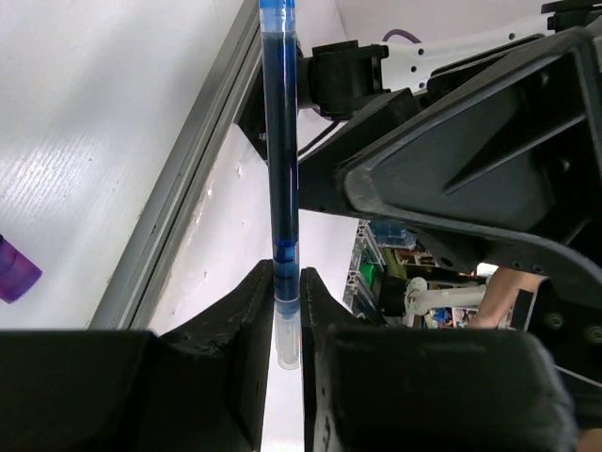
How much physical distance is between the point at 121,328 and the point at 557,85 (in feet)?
1.069

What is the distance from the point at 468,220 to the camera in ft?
0.388

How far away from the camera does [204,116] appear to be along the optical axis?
387mm

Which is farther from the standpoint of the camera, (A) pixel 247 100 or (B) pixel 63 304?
(A) pixel 247 100

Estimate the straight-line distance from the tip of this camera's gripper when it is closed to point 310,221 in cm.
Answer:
48.8

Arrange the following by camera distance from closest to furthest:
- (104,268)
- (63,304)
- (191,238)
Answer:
(63,304)
(104,268)
(191,238)

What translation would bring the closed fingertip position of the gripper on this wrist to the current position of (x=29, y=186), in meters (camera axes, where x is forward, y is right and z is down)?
(0.087, -0.170, -0.044)

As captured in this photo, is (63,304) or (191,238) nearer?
(63,304)

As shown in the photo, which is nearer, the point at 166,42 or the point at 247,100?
the point at 166,42

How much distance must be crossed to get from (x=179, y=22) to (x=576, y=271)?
37.0 centimetres

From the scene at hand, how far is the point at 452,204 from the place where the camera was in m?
0.115

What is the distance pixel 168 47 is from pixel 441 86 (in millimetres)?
279

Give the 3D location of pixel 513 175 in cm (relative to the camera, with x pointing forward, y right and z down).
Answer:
(12.3, 7.1, -1.8)

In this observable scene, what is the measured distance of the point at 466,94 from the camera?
0.352ft

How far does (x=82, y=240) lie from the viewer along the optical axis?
0.271 meters

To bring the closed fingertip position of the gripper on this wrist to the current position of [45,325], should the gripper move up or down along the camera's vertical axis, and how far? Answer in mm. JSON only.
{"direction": "down", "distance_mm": 49}

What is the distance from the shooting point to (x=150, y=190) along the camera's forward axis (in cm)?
32.7

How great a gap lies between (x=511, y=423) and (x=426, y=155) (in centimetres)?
9.0

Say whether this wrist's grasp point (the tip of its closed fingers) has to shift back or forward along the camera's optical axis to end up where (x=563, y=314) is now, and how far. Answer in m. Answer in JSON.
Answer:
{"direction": "forward", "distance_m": 0.031}

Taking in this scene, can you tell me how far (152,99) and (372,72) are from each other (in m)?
0.236

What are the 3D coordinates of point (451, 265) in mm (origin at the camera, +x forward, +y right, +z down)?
(194, 79, 19)

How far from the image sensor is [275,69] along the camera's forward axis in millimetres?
102

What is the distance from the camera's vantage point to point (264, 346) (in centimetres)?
12.0

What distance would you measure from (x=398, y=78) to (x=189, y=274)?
31.1 cm

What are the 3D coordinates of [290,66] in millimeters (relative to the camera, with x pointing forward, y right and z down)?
(103, -3, -46)

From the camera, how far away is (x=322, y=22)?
0.625m

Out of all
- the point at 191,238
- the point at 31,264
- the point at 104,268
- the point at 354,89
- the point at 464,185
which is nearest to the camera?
the point at 464,185
